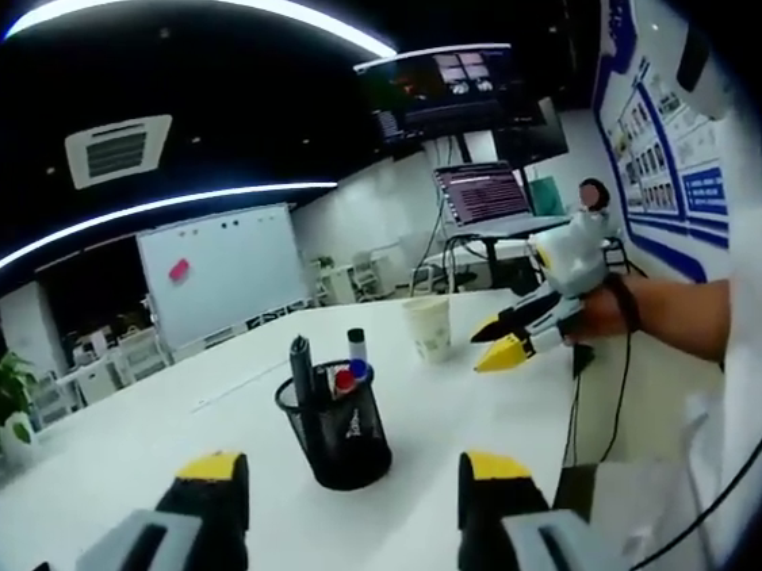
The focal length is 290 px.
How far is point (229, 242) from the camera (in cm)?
135.2
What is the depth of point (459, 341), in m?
0.482
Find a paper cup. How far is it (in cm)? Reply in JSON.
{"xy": [428, 314], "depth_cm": 39.5}
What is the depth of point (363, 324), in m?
0.789
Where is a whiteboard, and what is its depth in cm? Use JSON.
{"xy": [244, 272], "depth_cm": 141.1}
